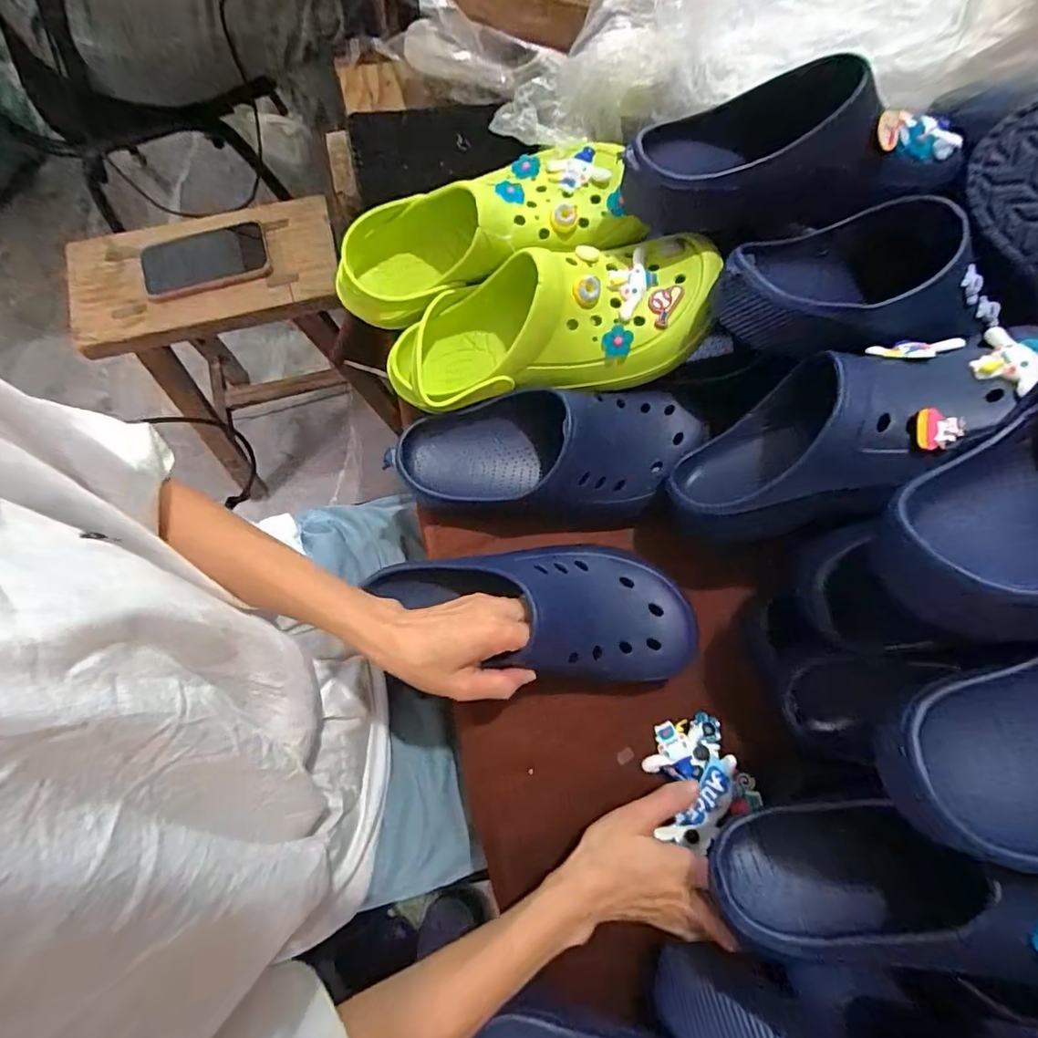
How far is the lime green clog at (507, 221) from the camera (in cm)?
47.0
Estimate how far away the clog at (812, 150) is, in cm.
39.7
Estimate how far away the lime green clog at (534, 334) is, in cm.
45.0
